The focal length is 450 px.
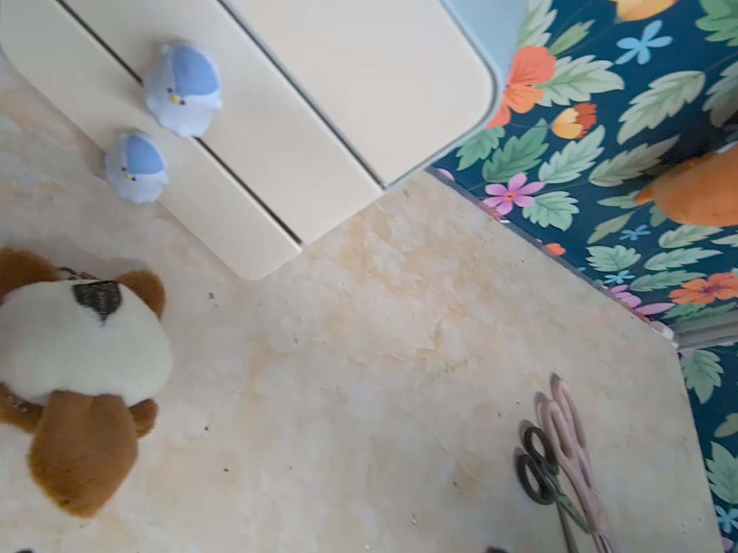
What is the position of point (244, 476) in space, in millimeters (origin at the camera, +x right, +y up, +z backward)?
(-67, -101, -224)

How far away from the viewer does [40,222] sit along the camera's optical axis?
190mm

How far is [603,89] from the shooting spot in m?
0.45

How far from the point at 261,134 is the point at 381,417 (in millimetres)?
198

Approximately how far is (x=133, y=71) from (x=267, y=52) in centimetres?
6.8

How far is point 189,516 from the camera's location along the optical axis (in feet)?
0.65

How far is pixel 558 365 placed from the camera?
519 mm

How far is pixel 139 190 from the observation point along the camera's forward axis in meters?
0.20

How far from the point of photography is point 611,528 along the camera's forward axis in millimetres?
478

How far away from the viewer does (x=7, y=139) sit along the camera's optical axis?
0.19 metres

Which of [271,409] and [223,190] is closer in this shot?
[223,190]

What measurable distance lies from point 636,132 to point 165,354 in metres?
0.47

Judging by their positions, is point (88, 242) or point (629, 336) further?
point (629, 336)

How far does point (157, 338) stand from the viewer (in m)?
0.18

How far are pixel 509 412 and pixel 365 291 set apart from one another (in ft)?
0.60

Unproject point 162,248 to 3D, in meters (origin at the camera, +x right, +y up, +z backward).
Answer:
(-0.116, 0.015, -0.232)

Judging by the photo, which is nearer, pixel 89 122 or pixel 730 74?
pixel 89 122

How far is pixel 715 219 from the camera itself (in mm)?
459

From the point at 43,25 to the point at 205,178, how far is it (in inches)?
3.66

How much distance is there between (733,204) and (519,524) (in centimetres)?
29.6

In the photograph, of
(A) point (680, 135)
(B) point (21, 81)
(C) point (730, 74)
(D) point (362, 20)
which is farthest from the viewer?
(A) point (680, 135)

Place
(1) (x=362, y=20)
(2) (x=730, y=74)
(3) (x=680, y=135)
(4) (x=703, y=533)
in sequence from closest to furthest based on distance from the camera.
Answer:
1. (1) (x=362, y=20)
2. (2) (x=730, y=74)
3. (3) (x=680, y=135)
4. (4) (x=703, y=533)

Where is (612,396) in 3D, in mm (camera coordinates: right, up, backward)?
(275, -136, -593)
